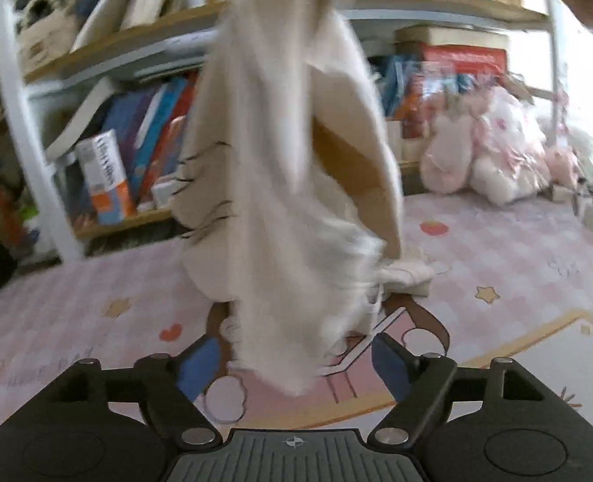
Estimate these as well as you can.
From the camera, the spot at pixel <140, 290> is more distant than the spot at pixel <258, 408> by 15.3cm.
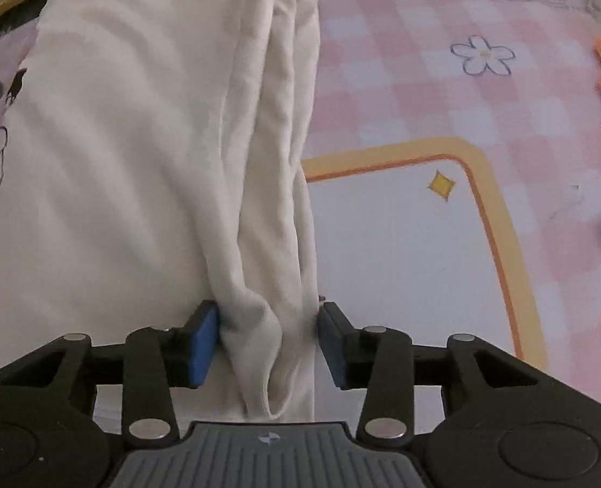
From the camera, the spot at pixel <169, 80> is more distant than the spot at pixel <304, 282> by 4.5cm.
